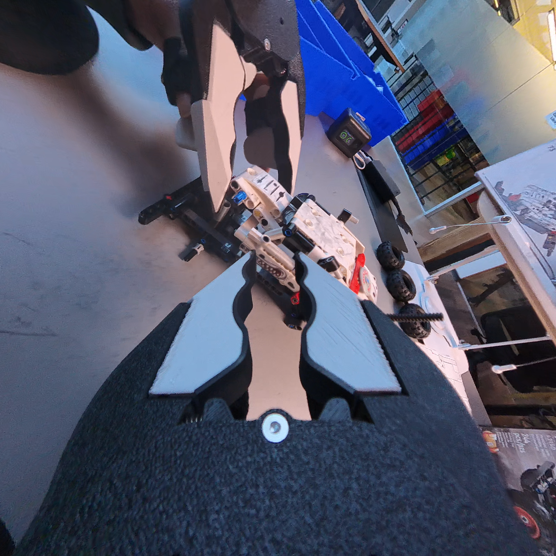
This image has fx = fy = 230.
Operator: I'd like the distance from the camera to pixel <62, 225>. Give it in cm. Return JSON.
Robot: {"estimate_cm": 15.0}
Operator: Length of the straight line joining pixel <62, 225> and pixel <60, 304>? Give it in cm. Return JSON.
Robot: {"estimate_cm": 5.3}
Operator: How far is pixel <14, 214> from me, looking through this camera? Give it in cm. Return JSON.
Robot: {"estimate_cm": 13.8}
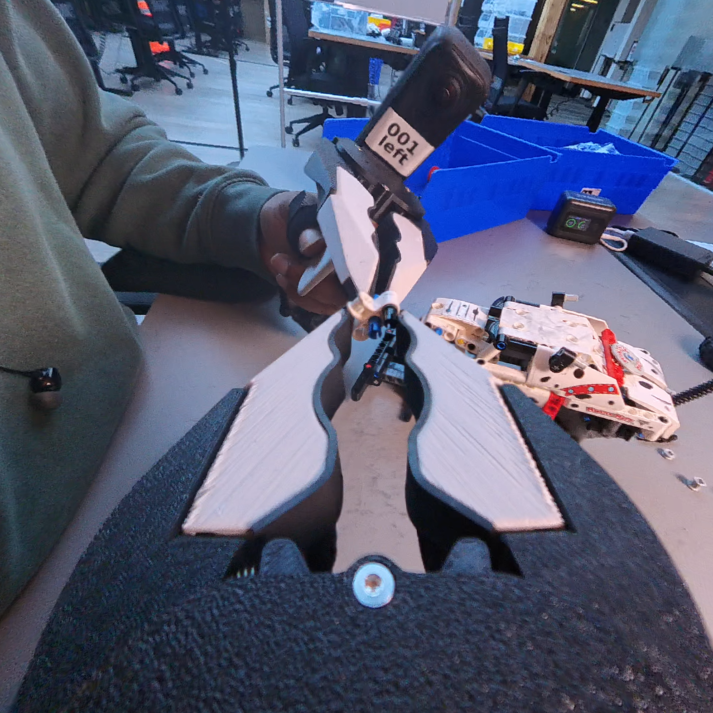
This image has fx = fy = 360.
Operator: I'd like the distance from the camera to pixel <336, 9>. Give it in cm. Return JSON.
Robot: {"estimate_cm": 234.3}
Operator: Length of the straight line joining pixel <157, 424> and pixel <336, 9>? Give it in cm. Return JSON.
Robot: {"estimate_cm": 310.8}
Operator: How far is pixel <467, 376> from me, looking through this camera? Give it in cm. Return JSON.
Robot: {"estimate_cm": 9.7}
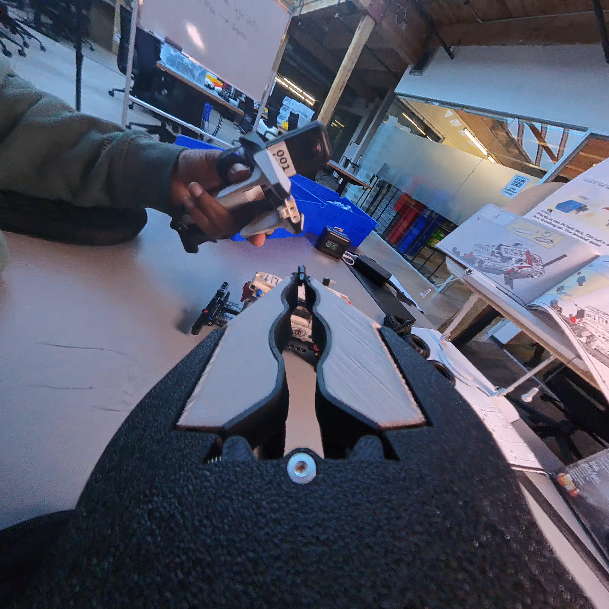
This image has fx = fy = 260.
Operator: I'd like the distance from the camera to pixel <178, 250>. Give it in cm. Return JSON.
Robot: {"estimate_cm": 37.6}
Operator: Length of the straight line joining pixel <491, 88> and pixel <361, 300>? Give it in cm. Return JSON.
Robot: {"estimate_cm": 528.5}
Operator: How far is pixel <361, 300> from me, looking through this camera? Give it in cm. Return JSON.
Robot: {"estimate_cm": 55.5}
